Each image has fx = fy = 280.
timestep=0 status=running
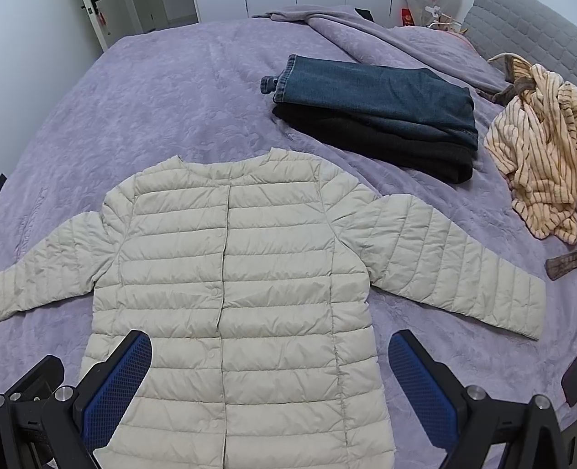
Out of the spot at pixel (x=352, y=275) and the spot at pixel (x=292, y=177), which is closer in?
spot at pixel (x=352, y=275)
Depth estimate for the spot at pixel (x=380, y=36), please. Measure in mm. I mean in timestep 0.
804
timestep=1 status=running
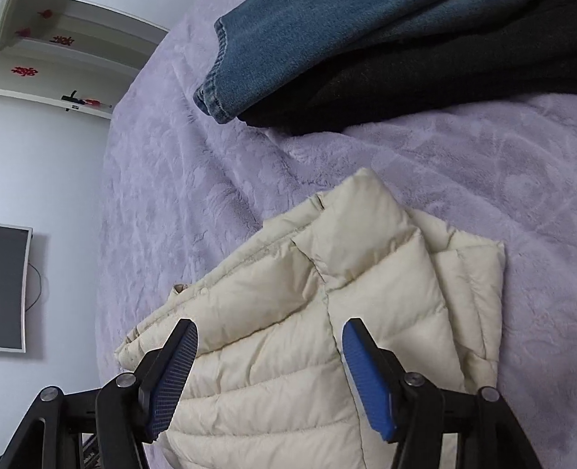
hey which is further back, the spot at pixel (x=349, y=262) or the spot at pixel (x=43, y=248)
spot at pixel (x=43, y=248)
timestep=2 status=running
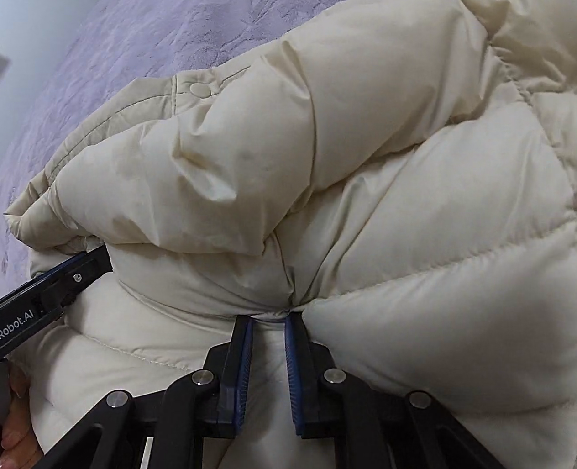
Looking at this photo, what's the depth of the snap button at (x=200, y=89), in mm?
124
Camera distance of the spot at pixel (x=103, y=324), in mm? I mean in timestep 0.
312
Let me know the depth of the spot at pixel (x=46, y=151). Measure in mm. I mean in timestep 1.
1269
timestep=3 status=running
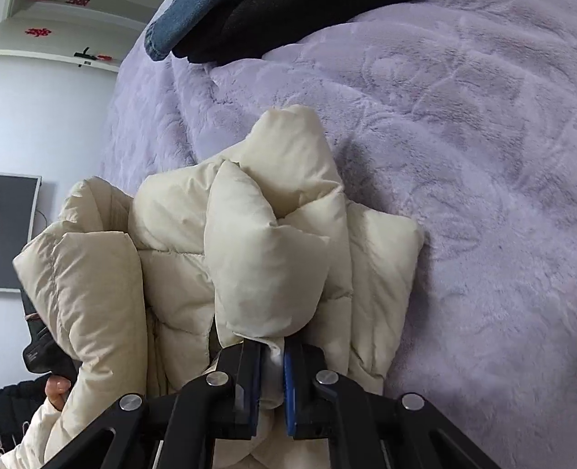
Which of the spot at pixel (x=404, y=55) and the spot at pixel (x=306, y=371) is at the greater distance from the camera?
spot at pixel (x=404, y=55)
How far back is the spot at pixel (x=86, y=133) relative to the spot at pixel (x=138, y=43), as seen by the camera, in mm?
484
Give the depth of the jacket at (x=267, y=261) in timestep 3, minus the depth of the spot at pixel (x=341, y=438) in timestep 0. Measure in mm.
-159
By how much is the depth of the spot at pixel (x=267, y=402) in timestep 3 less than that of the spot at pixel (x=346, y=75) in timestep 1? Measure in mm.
121
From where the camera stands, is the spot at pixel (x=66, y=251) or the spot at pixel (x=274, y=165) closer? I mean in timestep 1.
spot at pixel (x=274, y=165)
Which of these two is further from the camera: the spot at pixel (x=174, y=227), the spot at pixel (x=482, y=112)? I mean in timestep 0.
spot at pixel (x=482, y=112)
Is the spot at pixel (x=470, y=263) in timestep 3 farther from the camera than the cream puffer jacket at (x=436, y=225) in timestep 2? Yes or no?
yes
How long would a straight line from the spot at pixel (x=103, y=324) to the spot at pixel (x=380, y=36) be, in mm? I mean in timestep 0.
1164
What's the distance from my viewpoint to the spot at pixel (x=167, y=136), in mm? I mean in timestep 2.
89
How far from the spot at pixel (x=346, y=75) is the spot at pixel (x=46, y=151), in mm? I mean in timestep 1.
1999
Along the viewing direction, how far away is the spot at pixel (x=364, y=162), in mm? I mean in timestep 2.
89
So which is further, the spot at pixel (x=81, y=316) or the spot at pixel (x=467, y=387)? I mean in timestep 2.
spot at pixel (x=81, y=316)
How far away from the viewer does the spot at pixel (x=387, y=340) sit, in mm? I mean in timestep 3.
103
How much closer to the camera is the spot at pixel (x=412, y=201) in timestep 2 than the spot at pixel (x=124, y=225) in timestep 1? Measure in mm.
608
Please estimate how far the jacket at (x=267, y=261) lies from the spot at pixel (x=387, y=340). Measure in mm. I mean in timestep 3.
61
